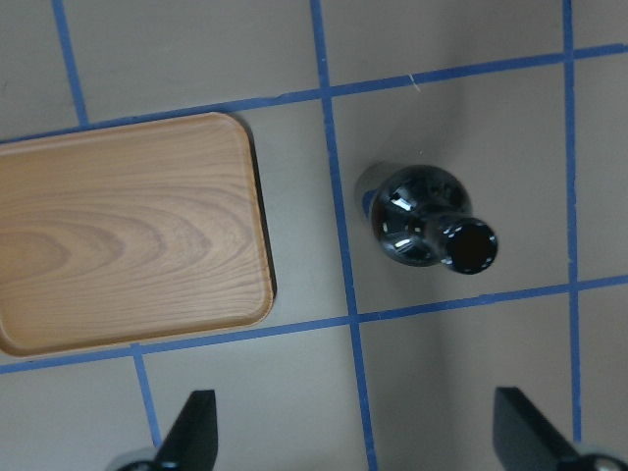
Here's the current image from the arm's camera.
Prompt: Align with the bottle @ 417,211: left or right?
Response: Right, that's it.

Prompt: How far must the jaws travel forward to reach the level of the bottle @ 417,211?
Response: 15.7 centimeters from the fingertips.

